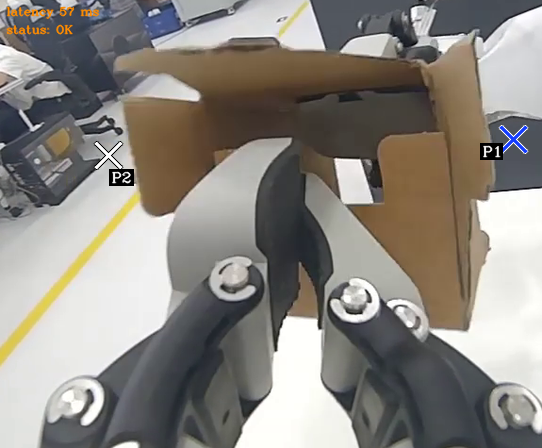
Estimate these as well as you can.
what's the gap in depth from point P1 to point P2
7.0 ft
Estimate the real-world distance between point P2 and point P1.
9.2 ft
